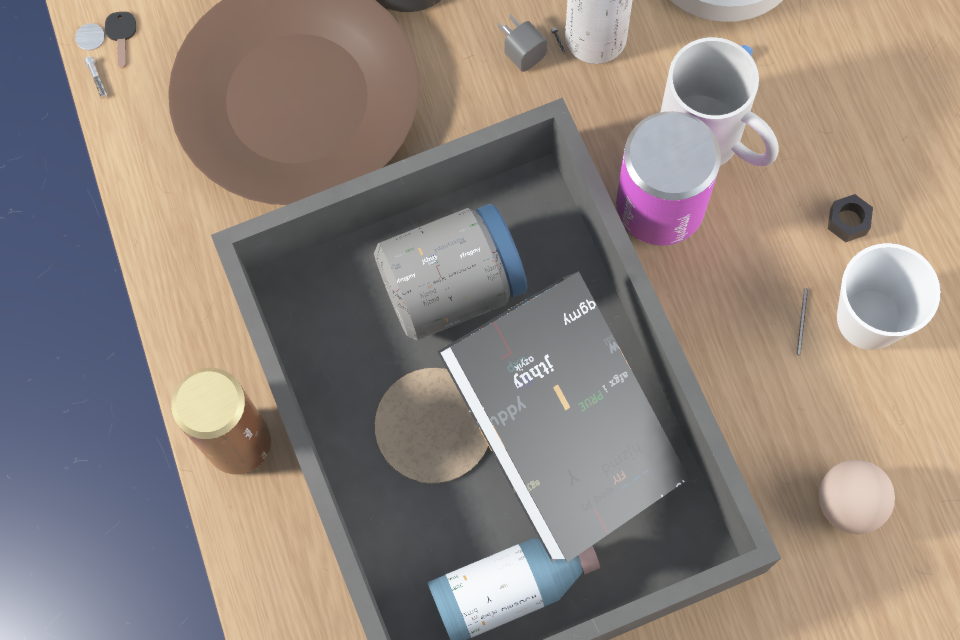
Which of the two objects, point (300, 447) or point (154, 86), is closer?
point (300, 447)

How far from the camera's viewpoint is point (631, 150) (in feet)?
3.90

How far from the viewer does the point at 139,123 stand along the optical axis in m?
1.33

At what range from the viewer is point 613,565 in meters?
1.20

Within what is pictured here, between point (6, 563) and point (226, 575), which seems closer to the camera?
point (226, 575)

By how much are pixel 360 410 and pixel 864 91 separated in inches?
19.92

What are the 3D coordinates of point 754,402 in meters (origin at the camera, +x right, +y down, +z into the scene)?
(0.220, 0.066, 1.242)

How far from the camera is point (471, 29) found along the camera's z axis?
4.416 feet

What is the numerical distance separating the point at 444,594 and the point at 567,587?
9.4cm

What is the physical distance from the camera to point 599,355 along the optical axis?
116.8cm

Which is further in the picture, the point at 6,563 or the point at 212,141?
the point at 6,563

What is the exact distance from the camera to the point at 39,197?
219.4cm

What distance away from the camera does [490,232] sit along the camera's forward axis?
1203 mm

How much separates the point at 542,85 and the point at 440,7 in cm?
11.6

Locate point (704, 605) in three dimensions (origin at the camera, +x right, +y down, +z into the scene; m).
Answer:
(0.173, 0.220, 1.195)

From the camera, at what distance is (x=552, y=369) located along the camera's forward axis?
115.1 cm

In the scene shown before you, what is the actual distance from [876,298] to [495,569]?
15.20 inches

